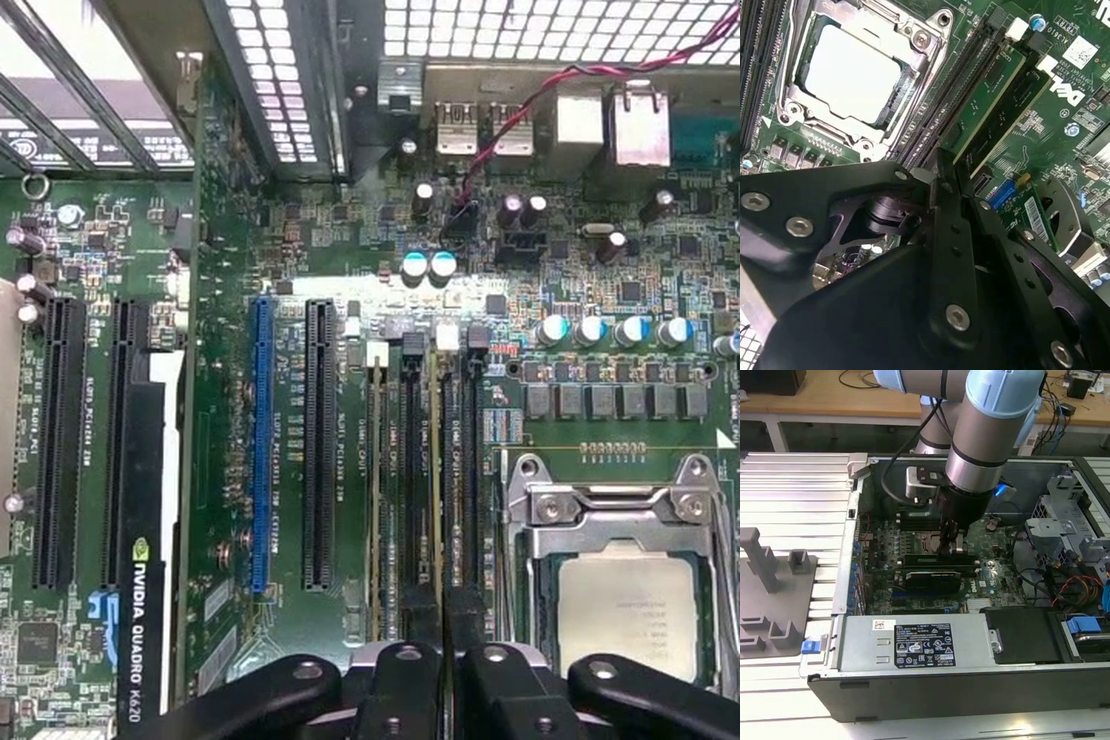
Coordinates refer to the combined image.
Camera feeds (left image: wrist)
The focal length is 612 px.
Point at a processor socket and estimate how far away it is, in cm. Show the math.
Pixel: (625, 594)
Endpoints: (509, 576), (734, 577)
Size in pixels = sqrt((734 - 509)**2 + (577 - 576)**2) = 225 px
Actual size ~ 7.2 cm
Distance from the camera = focal length * actual size / size in pixels = 612 * 7.2 / 225 = 19.6 cm
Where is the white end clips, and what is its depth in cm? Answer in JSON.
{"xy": [449, 337], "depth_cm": 18.4}
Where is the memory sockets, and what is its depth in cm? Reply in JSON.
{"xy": [407, 477], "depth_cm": 19.4}
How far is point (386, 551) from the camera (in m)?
0.192
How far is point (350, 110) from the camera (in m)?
0.190
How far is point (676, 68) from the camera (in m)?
0.176
